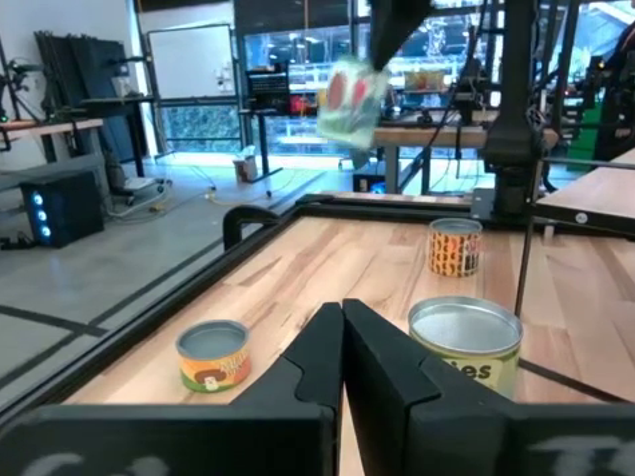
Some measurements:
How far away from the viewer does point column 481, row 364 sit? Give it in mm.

240 mm.

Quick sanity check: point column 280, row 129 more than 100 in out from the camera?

Yes.

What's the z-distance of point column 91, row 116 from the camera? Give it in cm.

342.0 cm.

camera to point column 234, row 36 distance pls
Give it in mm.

4293 mm.

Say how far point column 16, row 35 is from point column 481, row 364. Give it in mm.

4481 mm.

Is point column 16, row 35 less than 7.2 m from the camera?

Yes.

